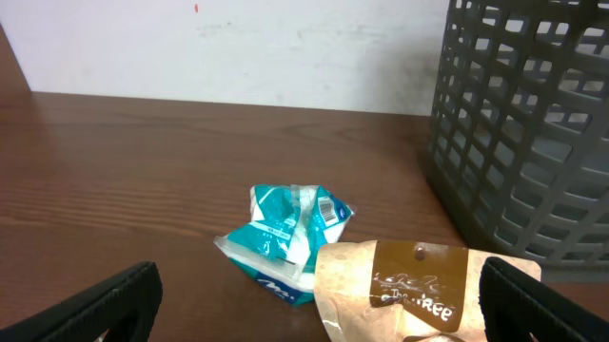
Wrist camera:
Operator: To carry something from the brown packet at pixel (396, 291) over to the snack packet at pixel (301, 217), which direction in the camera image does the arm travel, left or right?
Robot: left
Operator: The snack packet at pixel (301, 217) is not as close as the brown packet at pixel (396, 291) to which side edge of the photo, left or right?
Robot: right
